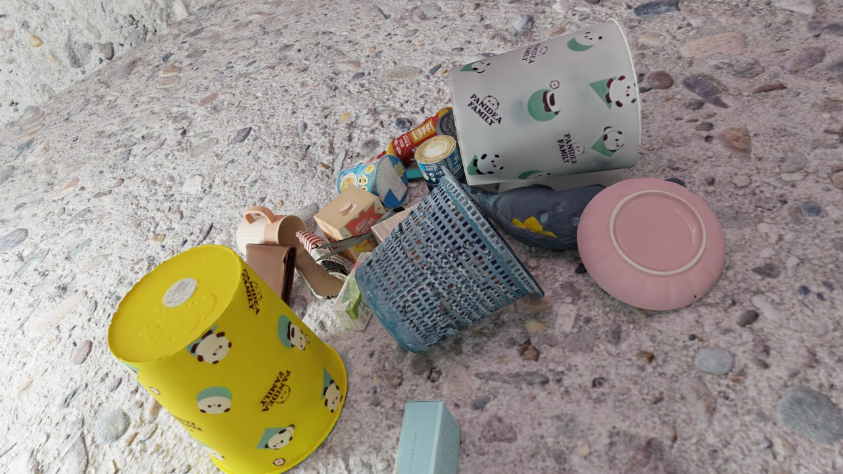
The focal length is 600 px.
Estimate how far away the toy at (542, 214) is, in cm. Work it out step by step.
Endpoints: (465, 188), (605, 187)
Physical size: about 21.1 cm
Apparent size = sqrt((605 - 465)^2 + (188 - 187)^2) = 140 px
Distance = focal length * physical size / apparent size = 600 * 21.1 / 140 = 90.4 cm
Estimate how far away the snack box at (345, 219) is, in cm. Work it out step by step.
Endpoints: (328, 239), (378, 197)
Physical size: about 11.4 cm
Apparent size = sqrt((378 - 328)^2 + (239 - 197)^2) = 65 px
Distance = focal length * physical size / apparent size = 600 * 11.4 / 65 = 105.2 cm
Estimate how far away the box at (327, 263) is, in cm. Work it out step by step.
Endpoints: (314, 233), (328, 299)
Physical size: about 11.5 cm
Apparent size = sqrt((328 - 314)^2 + (299 - 233)^2) = 67 px
Distance = focal length * physical size / apparent size = 600 * 11.5 / 67 = 103.0 cm
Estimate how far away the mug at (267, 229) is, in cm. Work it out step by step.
Endpoints: (236, 235), (306, 226)
Physical size: about 13.0 cm
Apparent size = sqrt((306 - 236)^2 + (235 - 226)^2) = 71 px
Distance = focal length * physical size / apparent size = 600 * 13.0 / 71 = 109.9 cm
